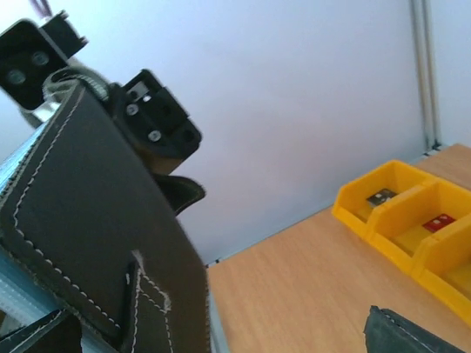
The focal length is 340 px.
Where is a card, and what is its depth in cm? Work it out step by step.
Pixel: (374, 197)
Endpoints: (370, 203), (391, 191)
Size in the image = √((391 - 370)² + (203 - 191)²) = 24 px
Real size ≈ 5.6 cm
Depth = focal length · real size / size in the image = 340 · 5.6 / 24 = 79.3 cm
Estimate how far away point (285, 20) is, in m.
0.694
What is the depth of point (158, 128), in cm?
23.2
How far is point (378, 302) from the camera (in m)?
0.585
